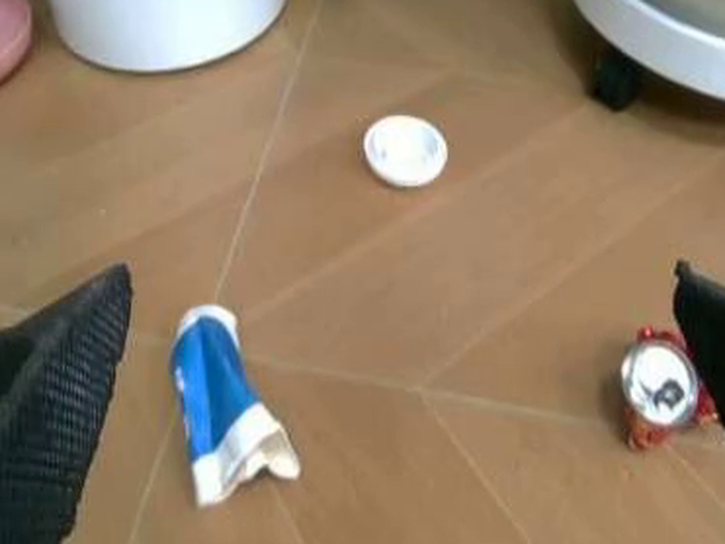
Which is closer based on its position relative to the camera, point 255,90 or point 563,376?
point 563,376

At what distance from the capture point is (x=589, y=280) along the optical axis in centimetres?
62.5

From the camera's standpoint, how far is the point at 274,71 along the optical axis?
2.698ft

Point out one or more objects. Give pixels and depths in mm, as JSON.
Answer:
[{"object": "white disc", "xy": [403, 151], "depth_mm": 708}, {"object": "red can", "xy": [661, 382], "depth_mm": 494}, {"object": "crushed blue-white can", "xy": [225, 427], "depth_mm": 470}]

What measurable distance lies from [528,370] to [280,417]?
221 millimetres

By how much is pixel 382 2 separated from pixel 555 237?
1.375 ft

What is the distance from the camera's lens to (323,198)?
26.96 inches

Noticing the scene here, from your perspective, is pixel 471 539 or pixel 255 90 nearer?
pixel 471 539

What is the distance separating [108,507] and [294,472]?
0.147m

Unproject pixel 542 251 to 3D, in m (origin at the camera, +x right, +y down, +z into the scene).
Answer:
(0.181, -0.016, 0.645)

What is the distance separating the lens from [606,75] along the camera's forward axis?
2.541 feet

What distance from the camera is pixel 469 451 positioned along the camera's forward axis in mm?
516

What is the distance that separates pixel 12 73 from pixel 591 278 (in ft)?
2.449

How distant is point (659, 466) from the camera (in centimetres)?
51.2

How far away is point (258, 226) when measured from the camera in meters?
0.659

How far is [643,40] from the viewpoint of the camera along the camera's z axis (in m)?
0.714

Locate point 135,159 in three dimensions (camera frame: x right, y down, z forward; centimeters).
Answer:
(-26.5, -9.8, 71.7)

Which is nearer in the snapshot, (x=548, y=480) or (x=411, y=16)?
(x=548, y=480)
